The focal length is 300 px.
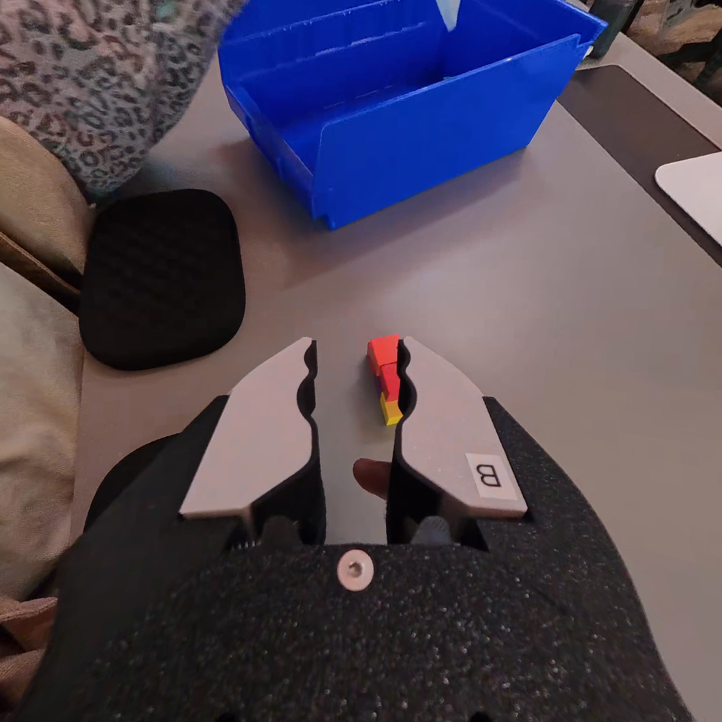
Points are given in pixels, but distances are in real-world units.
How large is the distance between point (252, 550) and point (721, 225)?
48.3 centimetres

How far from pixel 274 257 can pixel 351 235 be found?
0.254 feet

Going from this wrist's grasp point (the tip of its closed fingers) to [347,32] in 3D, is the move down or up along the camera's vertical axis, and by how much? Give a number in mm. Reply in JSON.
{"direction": "up", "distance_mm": 357}

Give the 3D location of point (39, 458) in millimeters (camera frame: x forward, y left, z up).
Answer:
(208, 220, -67)

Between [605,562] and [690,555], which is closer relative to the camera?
[605,562]

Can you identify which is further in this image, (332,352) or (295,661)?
(332,352)

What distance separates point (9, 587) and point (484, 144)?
520 millimetres

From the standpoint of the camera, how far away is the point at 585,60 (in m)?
0.436

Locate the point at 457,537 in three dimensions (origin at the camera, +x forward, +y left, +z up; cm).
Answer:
(6.6, -2.1, -3.8)

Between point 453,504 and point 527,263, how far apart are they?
0.949ft

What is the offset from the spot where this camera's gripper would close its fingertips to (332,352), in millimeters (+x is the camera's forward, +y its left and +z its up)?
(104, 21, -2)

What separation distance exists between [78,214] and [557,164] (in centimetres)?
48.6

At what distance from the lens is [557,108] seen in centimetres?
38.9

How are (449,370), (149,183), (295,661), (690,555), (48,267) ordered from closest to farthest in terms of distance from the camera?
1. (295,661)
2. (449,370)
3. (690,555)
4. (48,267)
5. (149,183)

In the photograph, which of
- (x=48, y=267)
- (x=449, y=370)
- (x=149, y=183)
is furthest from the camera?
(x=149, y=183)

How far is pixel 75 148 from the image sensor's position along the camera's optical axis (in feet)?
0.781

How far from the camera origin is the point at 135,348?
0.230m

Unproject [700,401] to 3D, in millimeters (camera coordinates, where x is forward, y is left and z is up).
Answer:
(232, -260, -31)

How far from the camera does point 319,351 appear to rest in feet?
0.818

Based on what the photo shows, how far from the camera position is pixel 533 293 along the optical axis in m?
0.273

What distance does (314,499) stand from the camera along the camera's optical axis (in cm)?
7.8

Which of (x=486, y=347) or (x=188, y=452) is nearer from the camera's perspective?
(x=188, y=452)

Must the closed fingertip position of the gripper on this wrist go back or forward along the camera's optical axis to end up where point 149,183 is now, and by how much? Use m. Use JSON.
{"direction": "forward", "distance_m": 0.184}

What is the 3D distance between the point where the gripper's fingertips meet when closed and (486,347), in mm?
150

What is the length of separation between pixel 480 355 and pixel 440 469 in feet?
0.643

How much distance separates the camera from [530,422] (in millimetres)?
226

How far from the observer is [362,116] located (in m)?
0.212
